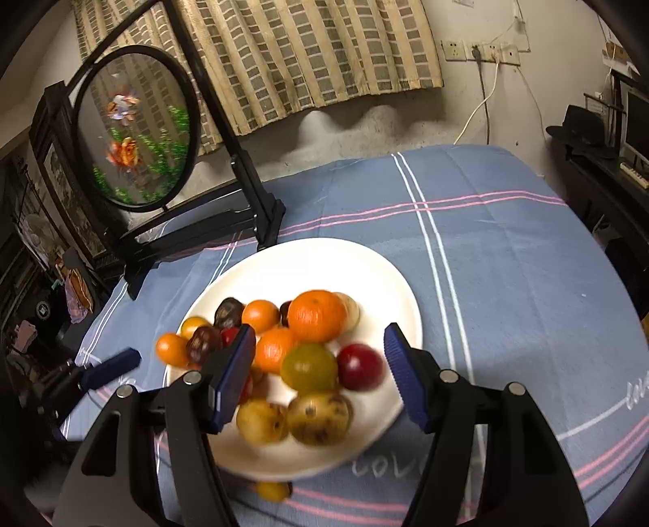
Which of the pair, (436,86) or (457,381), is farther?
(436,86)

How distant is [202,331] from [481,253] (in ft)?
0.93

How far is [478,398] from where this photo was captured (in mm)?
65

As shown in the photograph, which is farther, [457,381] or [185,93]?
[185,93]

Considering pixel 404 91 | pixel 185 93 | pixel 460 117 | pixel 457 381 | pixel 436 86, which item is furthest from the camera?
pixel 460 117

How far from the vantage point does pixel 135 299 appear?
40.2cm

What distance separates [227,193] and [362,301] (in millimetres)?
253

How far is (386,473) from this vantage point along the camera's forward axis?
126 millimetres

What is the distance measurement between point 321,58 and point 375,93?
8.35 inches

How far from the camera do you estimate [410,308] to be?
0.19 m

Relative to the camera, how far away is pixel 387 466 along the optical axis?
0.424 feet

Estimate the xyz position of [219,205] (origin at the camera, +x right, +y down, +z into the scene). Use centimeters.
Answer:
(-24.2, -14.1, 54.8)

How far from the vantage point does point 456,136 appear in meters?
0.77

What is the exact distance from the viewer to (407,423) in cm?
14.7

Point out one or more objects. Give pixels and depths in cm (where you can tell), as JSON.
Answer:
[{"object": "large orange", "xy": [316, 316], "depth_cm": 17.2}, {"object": "yellow fruit", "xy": [272, 489]}, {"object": "white plate", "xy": [324, 260], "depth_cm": 27.8}, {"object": "black stand", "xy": [203, 219]}, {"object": "striped curtain", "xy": [304, 61], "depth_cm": 59.8}]

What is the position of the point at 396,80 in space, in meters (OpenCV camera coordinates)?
(0.226, -0.552, 0.572)

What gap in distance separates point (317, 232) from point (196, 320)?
19.3 cm

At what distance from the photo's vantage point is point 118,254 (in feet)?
1.30
